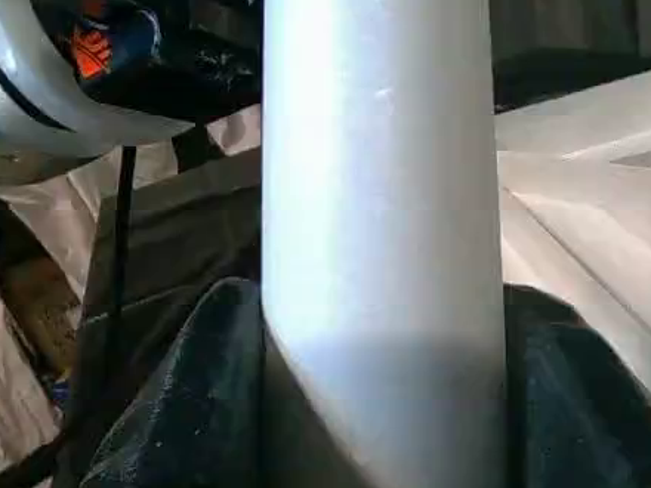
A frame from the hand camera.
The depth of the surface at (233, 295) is 9 centimetres.
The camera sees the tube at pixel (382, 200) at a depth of 8 centimetres.
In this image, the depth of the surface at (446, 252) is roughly 8 centimetres.
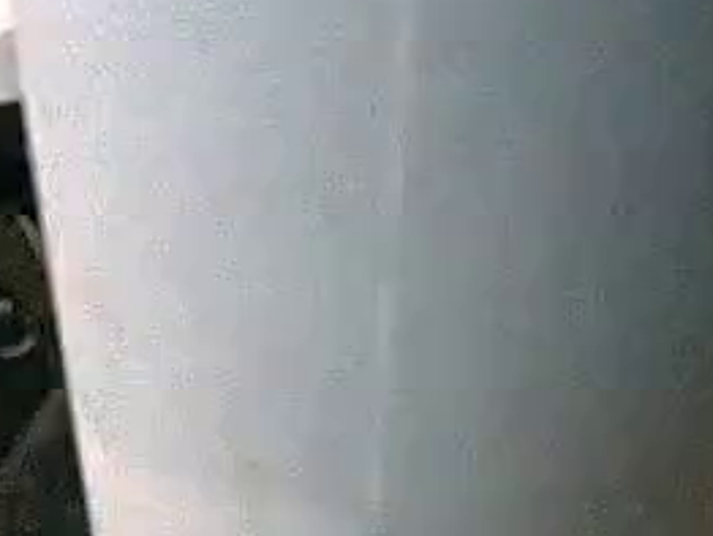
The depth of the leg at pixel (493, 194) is 5 centimetres.
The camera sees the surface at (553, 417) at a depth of 5 centimetres.
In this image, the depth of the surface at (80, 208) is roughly 5 centimetres.
